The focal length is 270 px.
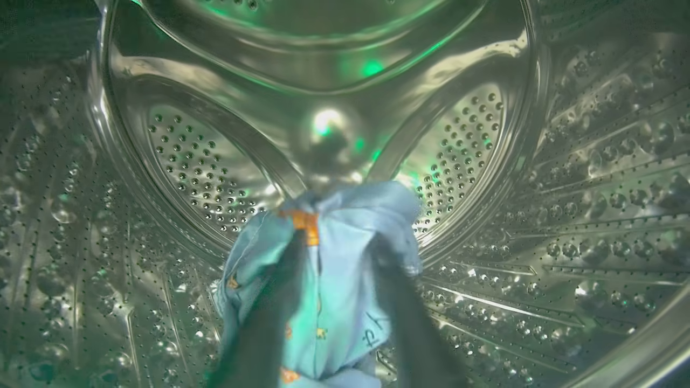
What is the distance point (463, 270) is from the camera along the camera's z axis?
35.5cm

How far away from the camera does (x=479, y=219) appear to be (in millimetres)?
357

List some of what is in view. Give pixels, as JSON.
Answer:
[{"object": "clothes", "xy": [345, 291]}]
